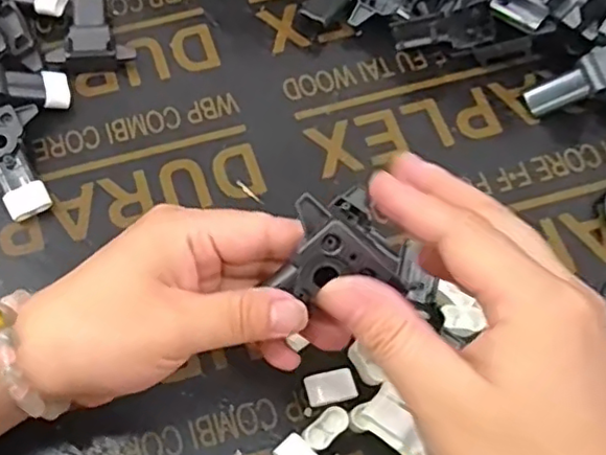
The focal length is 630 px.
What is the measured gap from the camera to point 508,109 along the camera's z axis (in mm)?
458

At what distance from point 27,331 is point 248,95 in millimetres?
238

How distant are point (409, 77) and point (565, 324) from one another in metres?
0.271

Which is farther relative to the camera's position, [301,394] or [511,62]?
[511,62]

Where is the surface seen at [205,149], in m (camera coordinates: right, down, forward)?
(-0.064, -0.050, 0.408)

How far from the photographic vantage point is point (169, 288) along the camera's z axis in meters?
0.251

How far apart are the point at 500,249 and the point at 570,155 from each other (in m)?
0.241

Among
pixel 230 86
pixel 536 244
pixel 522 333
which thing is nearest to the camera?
pixel 522 333

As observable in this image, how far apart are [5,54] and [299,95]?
19.2 centimetres

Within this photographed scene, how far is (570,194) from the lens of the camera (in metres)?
0.438

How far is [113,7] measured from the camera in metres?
0.439

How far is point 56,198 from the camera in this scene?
14.58 inches

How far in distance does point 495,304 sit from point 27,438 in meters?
0.242

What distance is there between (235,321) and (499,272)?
3.86 inches

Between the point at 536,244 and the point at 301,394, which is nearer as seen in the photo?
the point at 536,244

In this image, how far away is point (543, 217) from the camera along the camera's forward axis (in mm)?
427

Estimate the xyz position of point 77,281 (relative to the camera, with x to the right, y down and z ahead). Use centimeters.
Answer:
(-9.5, 2.3, 25.2)

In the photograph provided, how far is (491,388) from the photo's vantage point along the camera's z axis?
21.8 cm

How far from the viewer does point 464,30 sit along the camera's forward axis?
0.451 m

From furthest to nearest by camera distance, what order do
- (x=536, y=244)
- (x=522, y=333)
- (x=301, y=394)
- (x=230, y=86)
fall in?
(x=230, y=86), (x=301, y=394), (x=536, y=244), (x=522, y=333)

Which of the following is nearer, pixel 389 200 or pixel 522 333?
pixel 522 333

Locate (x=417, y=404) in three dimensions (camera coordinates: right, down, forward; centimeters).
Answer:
(3.7, 6.1, 22.5)

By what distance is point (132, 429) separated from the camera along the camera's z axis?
1.083 ft
